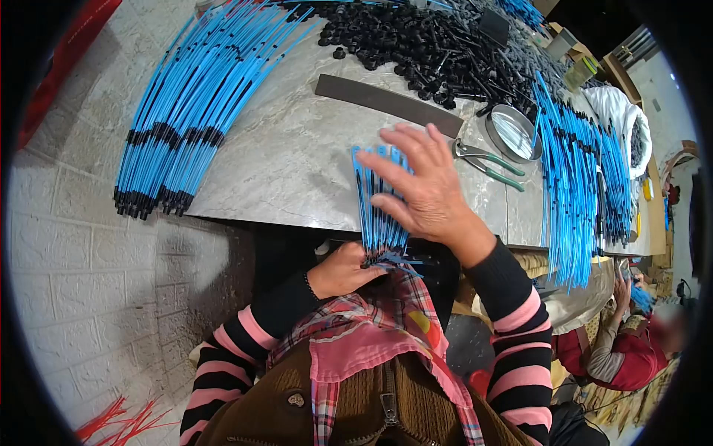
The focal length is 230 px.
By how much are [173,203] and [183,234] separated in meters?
0.283

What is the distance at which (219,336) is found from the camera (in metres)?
0.256

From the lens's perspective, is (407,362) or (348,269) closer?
(407,362)

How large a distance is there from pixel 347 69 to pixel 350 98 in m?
0.083

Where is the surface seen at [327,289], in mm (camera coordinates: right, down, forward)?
(-41, 85, 296)

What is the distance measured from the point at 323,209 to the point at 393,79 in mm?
265

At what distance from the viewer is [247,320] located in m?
0.276

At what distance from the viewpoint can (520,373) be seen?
0.174 meters

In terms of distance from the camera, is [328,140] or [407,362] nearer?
[407,362]

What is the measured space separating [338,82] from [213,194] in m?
0.263

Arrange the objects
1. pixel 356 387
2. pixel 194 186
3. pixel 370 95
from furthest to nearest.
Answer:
pixel 370 95 > pixel 194 186 > pixel 356 387

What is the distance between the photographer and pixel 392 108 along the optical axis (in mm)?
320

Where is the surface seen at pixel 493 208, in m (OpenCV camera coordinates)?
(0.223, -0.028, 0.328)

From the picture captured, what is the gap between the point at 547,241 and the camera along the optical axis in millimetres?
328

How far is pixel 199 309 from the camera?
54.5 cm

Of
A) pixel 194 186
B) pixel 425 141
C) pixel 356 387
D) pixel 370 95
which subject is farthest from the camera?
pixel 370 95

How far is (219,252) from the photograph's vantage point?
69.2cm

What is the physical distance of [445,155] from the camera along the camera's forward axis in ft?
0.792

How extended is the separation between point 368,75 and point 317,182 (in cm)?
22.1

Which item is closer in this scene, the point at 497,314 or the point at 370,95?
the point at 497,314

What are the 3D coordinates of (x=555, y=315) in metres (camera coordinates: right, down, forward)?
(0.574, 0.258, 0.432)

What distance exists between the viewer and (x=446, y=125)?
1.070 ft

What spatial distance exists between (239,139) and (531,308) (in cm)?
48.4
